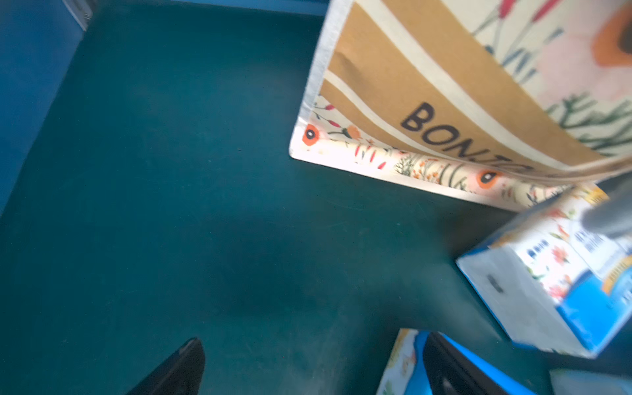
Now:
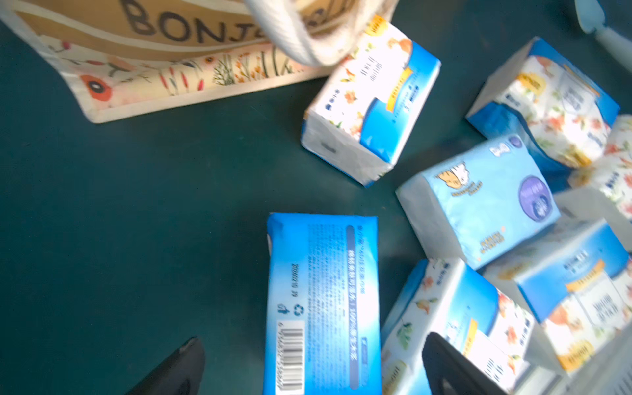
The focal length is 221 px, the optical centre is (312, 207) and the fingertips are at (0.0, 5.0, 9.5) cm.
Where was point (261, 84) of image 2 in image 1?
[431, 187]
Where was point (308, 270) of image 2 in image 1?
out of view
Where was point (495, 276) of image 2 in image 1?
out of view
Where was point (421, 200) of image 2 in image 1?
out of view
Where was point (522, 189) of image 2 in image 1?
out of view
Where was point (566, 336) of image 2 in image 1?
out of view
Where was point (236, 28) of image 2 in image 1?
[492, 156]
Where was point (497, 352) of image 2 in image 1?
out of view
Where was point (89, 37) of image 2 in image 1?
[355, 111]
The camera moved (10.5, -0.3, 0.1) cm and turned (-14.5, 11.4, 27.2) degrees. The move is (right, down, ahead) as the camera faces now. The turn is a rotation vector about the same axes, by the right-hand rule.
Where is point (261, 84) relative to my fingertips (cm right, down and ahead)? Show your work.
Same point in image 1: (431, 187)
Lens distortion: small
Without the rotation = (431, 187) rotated by (14.5, -11.4, -27.2) degrees = (353, 90)
Disparity in x = 353 - 261 = 92 px
Pixels from centre = 353 - 312 = 41 px
Depth = (focal length · move right - pixels from centre · move ahead) / disparity = (221 · 10.5 - 41 · 0.1) / 92 = (2320.5 - 4.1) / 92 = 2316.4 / 92 = 25.2 cm
Right of the camera ≈ -5.8 cm
Down from the camera ≈ -13.1 cm
From the fingertips = (right, down, depth) - fingertips = (-5.8, -13.1, 25.2) - (0.0, 5.0, 9.5) = (-5.8, -18.1, 15.7) cm
Between the fingers? no
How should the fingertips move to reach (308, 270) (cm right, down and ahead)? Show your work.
Same point in image 1: out of view, so can't triangulate
Estimated depth ≈ 16.5 cm
Right of the camera ≈ -0.3 cm
Down from the camera ≈ 4.4 cm
From the fingertips = (right, down, depth) - fingertips = (-0.3, 4.4, 16.5) - (0.0, 5.0, 9.5) = (-0.3, -0.6, 7.0) cm
Between the fingers? no
